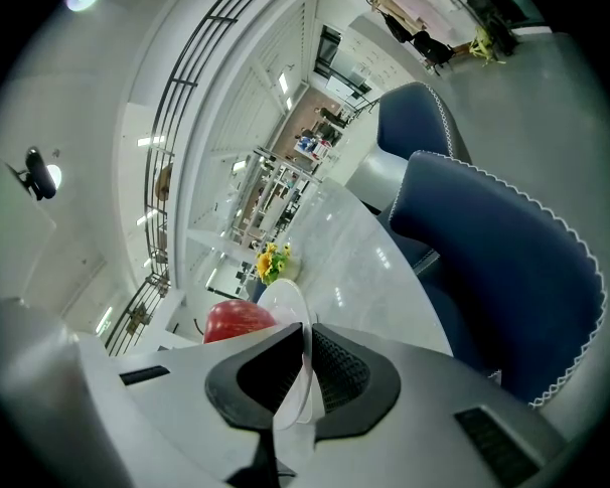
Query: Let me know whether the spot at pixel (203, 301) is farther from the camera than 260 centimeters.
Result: yes
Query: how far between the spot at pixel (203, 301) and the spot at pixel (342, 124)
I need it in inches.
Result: 311.7 inches
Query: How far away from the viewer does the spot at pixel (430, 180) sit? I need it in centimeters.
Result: It's about 16.8 centimeters away.
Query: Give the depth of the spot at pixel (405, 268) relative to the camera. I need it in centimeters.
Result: Maybe 21.2 centimeters.
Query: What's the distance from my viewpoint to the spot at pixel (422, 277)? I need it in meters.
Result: Roughly 0.350 meters.
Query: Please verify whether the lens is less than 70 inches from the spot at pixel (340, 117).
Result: no
